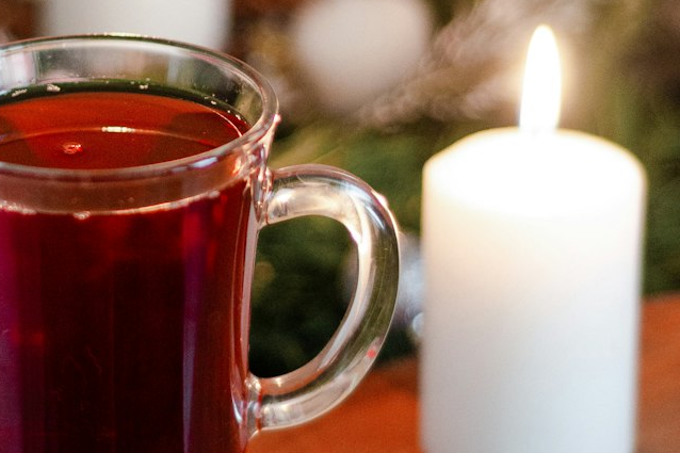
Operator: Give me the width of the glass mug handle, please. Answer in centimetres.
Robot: The real width of the glass mug handle is roughly 3.4 cm.
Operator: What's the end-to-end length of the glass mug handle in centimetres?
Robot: At full length, the glass mug handle measures close to 5.5 cm.
